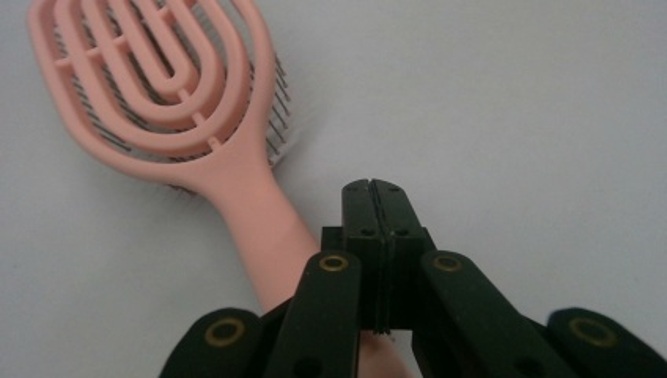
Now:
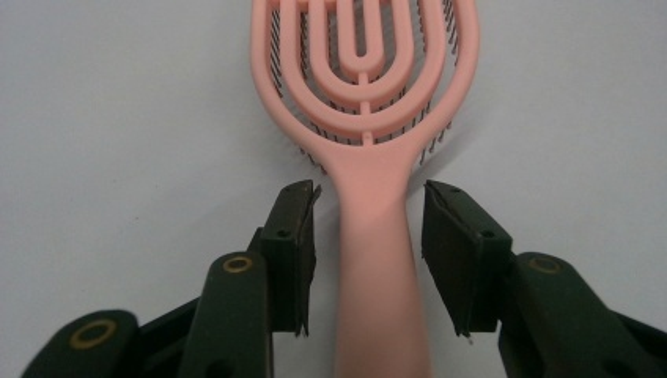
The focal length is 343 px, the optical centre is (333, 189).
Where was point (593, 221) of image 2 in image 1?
[459, 189]
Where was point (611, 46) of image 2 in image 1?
[458, 27]
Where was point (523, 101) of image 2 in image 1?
[383, 90]
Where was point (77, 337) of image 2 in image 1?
on the gripper
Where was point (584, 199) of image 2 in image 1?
[449, 170]
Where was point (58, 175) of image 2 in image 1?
out of view
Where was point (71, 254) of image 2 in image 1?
out of view
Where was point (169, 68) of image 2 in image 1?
[32, 118]
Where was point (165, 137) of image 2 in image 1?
[33, 188]
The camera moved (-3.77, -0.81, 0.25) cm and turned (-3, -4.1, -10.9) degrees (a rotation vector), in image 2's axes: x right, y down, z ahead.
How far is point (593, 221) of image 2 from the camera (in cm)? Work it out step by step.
In image 1: (459, 189)
Lens distortion: small
Corrected for the turn = (459, 189) rotated by (3, 4.1, 10.9) degrees = (487, 198)
Disparity in x = 487 - 593 = -106 px
Pixels from centre = 487 - 333 = 154 px
Depth = (focal length × move right - pixels from centre × move ahead) / disparity = (343 × (-3.77) - 154 × 0.25) / (-106) = (-1293.11 - 38.5) / (-106) = -1331.61 / (-106) = 12.6 cm
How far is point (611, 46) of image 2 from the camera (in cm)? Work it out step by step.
In image 1: (458, 27)
Lens distortion: small
Corrected for the turn = (458, 27) rotated by (3, 4.1, 10.9) degrees = (522, 30)
Disparity in x = 522 - 611 = -89 px
Pixels from centre = 522 - 333 = 189 px
Depth = (focal length × move right - pixels from centre × move ahead) / disparity = (343 × (-3.77) - 189 × 0.25) / (-89) = (-1293.11 - 47.25) / (-89) = -1340.36 / (-89) = 15.1 cm
